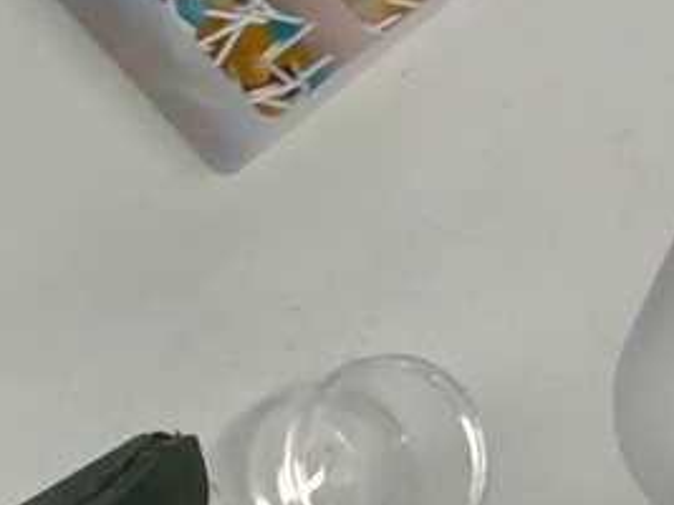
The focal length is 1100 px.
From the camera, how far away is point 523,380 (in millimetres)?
529

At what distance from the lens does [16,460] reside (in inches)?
16.76

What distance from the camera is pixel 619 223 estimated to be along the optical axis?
58.7 centimetres

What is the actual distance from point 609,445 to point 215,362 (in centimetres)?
20.5

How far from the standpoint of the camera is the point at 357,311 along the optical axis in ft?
1.657

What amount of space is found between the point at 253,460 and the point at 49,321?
0.099 m

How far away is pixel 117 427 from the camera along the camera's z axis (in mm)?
445

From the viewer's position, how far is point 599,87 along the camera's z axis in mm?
613

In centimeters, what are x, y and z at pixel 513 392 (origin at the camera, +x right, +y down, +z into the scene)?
(8.6, 6.8, 52.4)

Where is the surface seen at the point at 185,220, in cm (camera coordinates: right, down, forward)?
(-6.3, -1.3, 48.6)

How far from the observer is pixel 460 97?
22.46 inches

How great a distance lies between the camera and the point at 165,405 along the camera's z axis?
1.496ft

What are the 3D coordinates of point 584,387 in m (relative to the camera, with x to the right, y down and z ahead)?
(0.126, 0.068, 0.542)

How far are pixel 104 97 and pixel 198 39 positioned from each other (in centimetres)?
4.7

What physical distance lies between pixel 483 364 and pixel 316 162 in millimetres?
124

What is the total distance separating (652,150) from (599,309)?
0.366 feet

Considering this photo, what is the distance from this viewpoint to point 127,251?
1.547 feet
